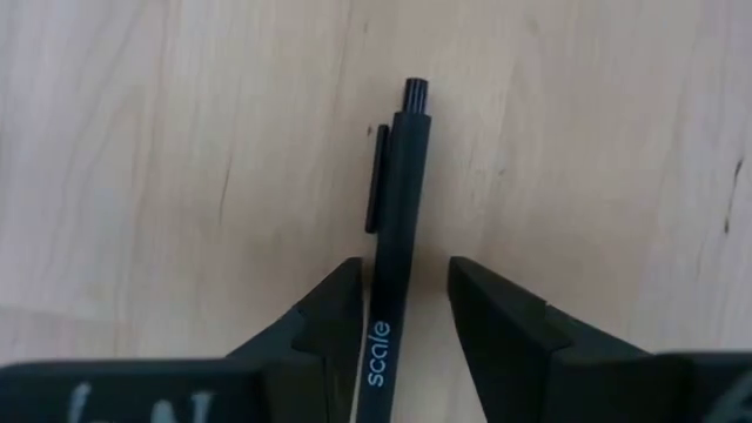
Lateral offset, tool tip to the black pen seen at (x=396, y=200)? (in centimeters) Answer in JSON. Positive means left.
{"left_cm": 0.5}
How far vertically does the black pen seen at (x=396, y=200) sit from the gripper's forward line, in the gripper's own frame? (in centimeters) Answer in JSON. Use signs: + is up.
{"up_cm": 2.3}
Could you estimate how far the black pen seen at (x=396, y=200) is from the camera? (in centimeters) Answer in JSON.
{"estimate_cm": 9.9}
